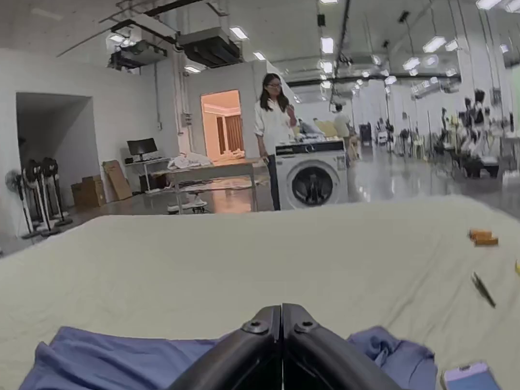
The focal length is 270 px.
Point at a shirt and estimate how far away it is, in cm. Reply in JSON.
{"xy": [272, 125], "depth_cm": 278.6}
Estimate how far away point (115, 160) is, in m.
5.34
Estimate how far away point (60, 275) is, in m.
0.64
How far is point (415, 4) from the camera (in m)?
7.08
